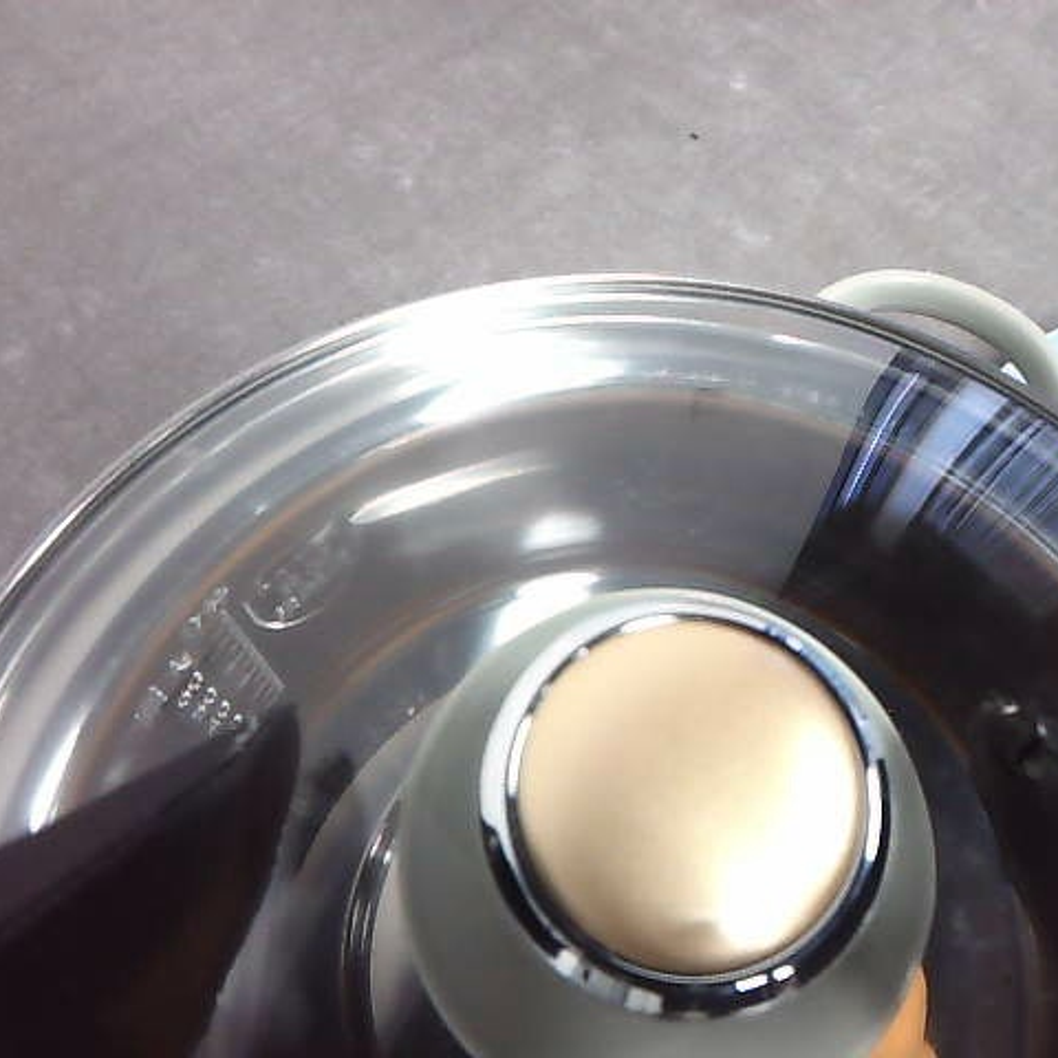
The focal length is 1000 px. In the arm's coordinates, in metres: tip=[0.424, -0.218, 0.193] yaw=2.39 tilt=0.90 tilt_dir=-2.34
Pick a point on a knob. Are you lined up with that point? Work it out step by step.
Knob: at (691, 807)
Going straight down, the gripper lands at: (639, 732)
Offset right in the picture ≈ 0.005 m
Offset up in the picture ≈ -0.014 m
Picture right, in the arm's axes = (cos(yaw), sin(yaw)) = (cos(2.39), sin(2.39)) = (-0.731, 0.683)
Picture up, in the arm's axes = (-sin(yaw), cos(yaw)) = (-0.683, -0.731)
Move = offset right × picture right + offset up × picture up = 0.005 × (-0.731, 0.683) + (-0.014) × (-0.683, -0.731) = (0.006, 0.014) m
Target = tip + move = (0.424, -0.218) + (0.006, 0.014) = (0.430, -0.204) m
Length of the move = √(0.006² + 0.014²) = 0.015 m
Lined up (within 0.02 m)? 0.015 < 0.02, so yes
